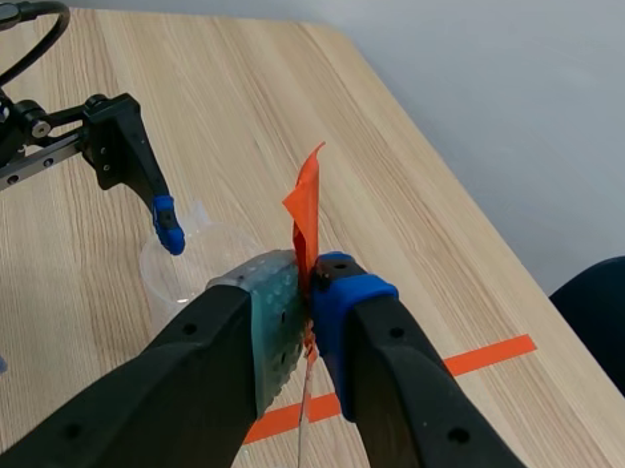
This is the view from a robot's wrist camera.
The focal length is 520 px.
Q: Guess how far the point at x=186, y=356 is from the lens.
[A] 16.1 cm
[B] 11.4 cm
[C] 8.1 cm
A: C
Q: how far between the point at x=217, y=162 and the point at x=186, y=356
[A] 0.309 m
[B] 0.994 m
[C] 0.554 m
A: C
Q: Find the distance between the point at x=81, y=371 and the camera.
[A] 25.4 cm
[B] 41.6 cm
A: B
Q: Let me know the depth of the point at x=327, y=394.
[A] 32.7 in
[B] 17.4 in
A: B
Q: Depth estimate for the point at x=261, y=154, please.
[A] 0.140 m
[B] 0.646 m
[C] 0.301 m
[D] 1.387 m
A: B
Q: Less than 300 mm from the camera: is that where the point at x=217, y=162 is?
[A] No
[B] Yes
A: A
